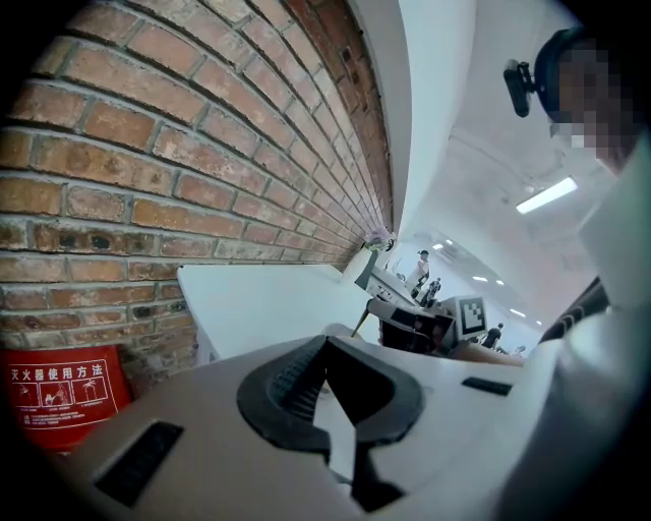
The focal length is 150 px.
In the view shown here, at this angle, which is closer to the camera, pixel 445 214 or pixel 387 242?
pixel 387 242

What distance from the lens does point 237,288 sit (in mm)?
322

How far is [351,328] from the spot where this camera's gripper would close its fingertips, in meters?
0.388

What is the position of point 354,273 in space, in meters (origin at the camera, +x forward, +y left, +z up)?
(0.724, -0.137, -0.061)

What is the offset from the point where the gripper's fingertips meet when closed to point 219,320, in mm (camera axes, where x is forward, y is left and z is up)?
(114, 191, -49)

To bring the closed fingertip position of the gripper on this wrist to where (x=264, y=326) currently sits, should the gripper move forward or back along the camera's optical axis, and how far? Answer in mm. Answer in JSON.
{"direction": "forward", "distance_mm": 169}

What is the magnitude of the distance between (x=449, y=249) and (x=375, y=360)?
6.044 m

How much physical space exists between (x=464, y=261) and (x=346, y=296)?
590.3cm

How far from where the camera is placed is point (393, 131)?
0.490m

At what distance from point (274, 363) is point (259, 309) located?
27.1 centimetres

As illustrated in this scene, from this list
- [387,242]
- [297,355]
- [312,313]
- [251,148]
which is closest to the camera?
[297,355]

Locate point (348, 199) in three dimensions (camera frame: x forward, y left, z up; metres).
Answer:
(0.691, -0.106, 0.286)

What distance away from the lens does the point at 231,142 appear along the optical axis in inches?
8.35

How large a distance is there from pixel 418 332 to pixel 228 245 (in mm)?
431

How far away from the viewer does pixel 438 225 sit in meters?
2.809

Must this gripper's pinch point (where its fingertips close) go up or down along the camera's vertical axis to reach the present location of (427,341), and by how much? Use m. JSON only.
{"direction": "down", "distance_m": 0.075}

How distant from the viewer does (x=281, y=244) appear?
1.662 feet

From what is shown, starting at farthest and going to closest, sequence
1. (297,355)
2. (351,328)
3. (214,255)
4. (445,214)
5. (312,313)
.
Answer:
1. (445,214)
2. (351,328)
3. (312,313)
4. (214,255)
5. (297,355)

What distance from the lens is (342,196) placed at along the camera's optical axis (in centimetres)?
63.1

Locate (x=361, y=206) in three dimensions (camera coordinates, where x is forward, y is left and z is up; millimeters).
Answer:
(859, -210, 319)

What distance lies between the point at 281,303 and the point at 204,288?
0.179 m

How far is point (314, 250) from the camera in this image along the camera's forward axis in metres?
0.731

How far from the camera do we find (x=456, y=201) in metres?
2.556

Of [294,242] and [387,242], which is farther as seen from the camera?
[387,242]

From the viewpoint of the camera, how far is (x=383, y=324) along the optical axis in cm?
24.1

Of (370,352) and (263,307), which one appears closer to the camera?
(370,352)

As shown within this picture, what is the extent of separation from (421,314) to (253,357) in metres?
0.225
